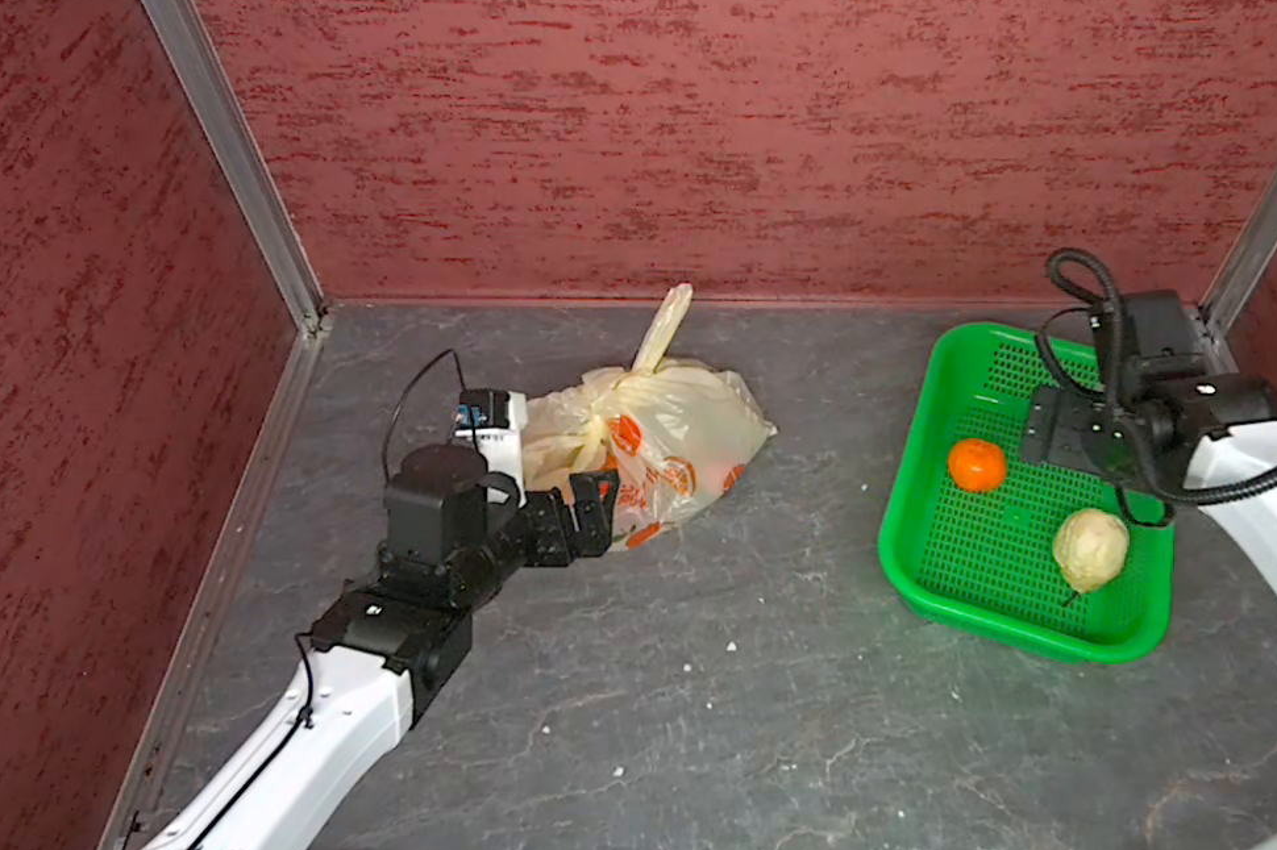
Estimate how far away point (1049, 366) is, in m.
0.722
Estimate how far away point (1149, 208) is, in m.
1.158
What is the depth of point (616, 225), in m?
1.179
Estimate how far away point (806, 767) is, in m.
0.870
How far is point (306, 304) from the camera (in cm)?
124.4
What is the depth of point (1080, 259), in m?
0.701
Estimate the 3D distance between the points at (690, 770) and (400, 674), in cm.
38.3
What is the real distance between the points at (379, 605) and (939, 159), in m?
0.787
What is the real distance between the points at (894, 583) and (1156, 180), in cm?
60.3
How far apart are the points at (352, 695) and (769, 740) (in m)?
0.450
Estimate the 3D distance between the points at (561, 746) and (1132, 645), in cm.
52.4
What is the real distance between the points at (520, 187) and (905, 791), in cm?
77.3
